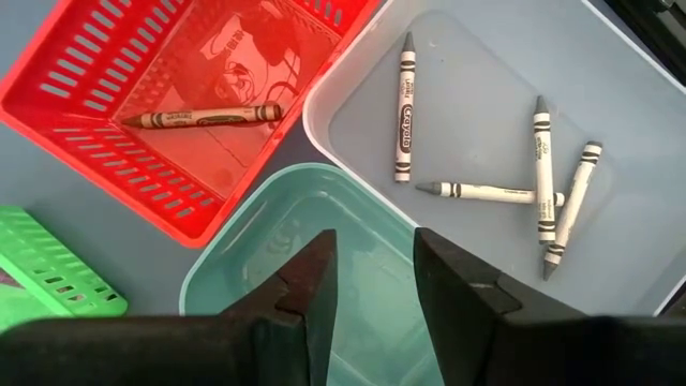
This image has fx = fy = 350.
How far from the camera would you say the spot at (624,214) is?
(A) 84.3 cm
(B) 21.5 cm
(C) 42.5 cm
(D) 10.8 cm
(B) 21.5 cm
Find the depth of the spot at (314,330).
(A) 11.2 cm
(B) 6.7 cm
(B) 6.7 cm
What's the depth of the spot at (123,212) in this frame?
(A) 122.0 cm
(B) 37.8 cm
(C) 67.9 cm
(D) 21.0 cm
(D) 21.0 cm
